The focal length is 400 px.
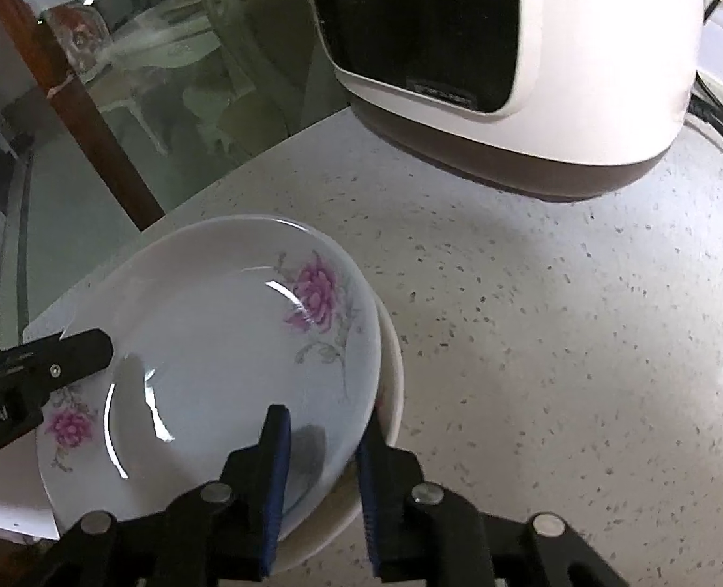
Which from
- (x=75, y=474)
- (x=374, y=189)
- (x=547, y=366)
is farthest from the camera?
(x=374, y=189)

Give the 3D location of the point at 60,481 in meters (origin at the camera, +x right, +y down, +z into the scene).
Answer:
(-0.122, 0.076, 0.115)

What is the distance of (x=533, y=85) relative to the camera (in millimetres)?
159

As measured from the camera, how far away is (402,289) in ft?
0.692

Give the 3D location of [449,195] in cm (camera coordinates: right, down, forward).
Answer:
(5.8, -6.3, 25.0)

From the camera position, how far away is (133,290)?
16.5 centimetres

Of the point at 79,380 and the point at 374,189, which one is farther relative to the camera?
the point at 374,189

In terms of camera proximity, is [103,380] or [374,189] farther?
[374,189]

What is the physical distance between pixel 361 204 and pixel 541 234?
0.115 meters

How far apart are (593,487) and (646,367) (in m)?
0.069

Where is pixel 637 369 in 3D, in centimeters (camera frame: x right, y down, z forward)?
(14.1, 3.4, 16.4)

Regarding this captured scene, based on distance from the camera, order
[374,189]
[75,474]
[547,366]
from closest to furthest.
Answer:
[75,474] < [547,366] < [374,189]

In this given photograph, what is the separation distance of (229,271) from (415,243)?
10.9 cm

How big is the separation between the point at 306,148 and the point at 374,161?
6.2cm

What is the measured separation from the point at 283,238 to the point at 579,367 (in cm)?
14.8

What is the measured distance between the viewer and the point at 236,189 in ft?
0.934

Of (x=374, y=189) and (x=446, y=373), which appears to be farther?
(x=374, y=189)

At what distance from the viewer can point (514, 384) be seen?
171 mm

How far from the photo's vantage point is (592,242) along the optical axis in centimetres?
21.4

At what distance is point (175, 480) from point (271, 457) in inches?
3.24

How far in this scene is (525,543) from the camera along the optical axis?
63 millimetres

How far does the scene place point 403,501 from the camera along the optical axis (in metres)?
0.075

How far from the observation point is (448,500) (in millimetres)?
72
